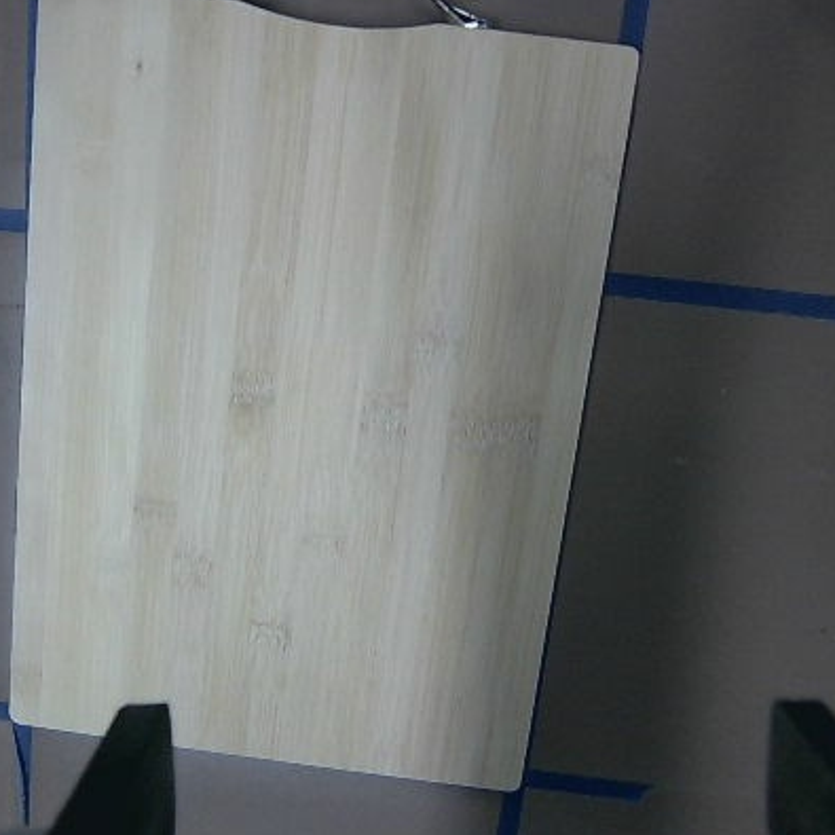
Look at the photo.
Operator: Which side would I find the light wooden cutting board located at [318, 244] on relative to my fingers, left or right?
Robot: Going by the photo, left.
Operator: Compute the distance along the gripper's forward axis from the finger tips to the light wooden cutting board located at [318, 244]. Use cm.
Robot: 26.1 cm ahead.
